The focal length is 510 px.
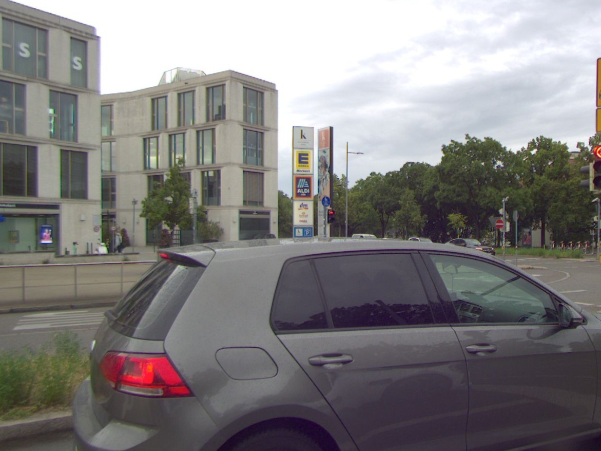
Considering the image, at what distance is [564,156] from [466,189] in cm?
1835

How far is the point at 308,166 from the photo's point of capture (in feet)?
131

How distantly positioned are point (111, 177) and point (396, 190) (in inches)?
1428

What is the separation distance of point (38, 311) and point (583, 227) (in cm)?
6812

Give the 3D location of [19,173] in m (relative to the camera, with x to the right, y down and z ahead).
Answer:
(-18.76, -3.36, 36.98)

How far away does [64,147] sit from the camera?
3910 centimetres

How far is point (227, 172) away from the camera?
49399 millimetres

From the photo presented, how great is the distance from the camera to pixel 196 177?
52125mm

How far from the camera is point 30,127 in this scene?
3719cm

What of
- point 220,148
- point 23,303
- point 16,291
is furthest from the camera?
point 220,148

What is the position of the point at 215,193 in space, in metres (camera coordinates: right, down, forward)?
(-8.08, -2.97, 50.95)

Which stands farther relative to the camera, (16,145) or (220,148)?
(220,148)

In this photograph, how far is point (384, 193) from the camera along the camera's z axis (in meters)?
69.8

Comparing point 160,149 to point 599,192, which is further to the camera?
point 599,192

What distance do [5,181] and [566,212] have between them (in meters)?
52.3

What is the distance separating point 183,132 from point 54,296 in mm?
41507

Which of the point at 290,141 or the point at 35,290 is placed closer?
the point at 35,290

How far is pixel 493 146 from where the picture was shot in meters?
59.2

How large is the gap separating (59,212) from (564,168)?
173ft

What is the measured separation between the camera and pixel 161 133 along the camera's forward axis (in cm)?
5521

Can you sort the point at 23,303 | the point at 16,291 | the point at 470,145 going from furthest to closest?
the point at 470,145
the point at 16,291
the point at 23,303

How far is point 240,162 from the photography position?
50.4m

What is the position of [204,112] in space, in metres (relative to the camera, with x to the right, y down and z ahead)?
(-9.28, -10.73, 51.63)
